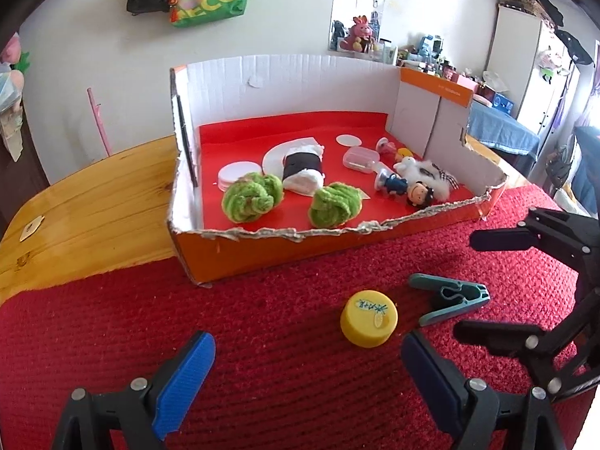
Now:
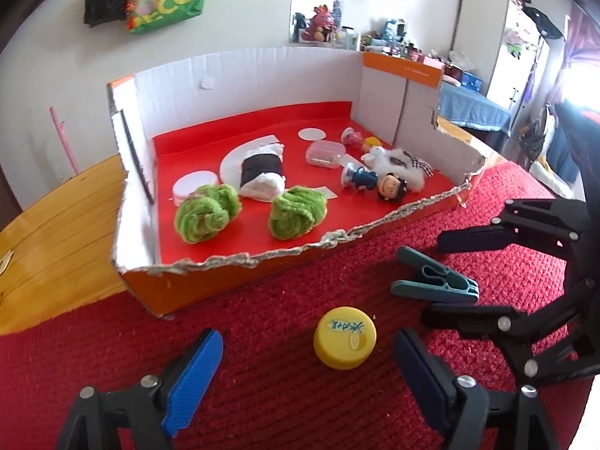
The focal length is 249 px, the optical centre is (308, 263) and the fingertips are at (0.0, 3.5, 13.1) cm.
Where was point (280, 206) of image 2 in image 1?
[322, 197]
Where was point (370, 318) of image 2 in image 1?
[393, 303]
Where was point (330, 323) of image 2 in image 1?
[358, 302]
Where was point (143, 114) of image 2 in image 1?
[192, 103]
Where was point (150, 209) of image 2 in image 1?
[194, 190]
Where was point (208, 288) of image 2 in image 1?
[250, 261]
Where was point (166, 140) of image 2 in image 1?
[211, 130]
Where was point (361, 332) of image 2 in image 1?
[384, 313]
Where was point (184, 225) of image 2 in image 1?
[231, 204]
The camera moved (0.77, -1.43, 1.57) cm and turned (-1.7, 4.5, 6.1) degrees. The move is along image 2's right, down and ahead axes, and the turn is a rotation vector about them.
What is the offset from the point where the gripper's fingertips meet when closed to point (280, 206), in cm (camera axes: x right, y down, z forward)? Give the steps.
Same point in image 1: (322, 197)
Lens distortion: small
Corrected for the turn = (322, 197) rotated by (1.7, -4.5, -6.1) degrees = (295, 189)
Parallax in y = 189 - 206 = -17 px
Pixels from centre = 189 - 263 = -74 px
Depth = (focal length * move down - pixels from centre * move ahead) / parallax = (249 * (-1.43) - (-74) * 1.57) / (-17) = (-356.07 - (-116.18)) / (-17) = -239.89 / (-17) = 14.1 cm
Right of the camera = (x - centre x) * depth / focal length = (280 - 308) * 14.1 / 249 = -1.6 cm
Down from the camera = (y - centre y) * depth / focal length = (206 - 263) * 14.1 / 249 = -3.2 cm
Offset = (right, down, depth) - fingertips = (-1.6, -3.2, 14.1) - (0.0, 3.5, 13.1) = (-1.6, -6.7, 1.0) cm
Between the fingers? no
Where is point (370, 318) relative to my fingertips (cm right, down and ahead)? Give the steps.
Same point in image 1: (393, 303)
Lens distortion: small
Corrected for the turn = (393, 303) rotated by (1.7, -4.5, -6.1) degrees = (375, 287)
Parallax in y = 287 - 318 = -31 px
Pixels from centre = 287 - 263 = 24 px
Depth = (focal length * move down - pixels from centre * move ahead) / parallax = (249 * (-1.43) - 24 * 1.57) / (-31) = (-356.07 - 37.68) / (-31) = -393.75 / (-31) = 12.7 cm
Right of the camera ~ 3.3 cm
Down from the camera ~ 2.9 cm
Offset = (right, down, depth) - fingertips = (3.3, 2.9, 12.7) - (0.0, 3.5, 13.1) = (3.3, -0.6, -0.4) cm
Between the fingers? maybe
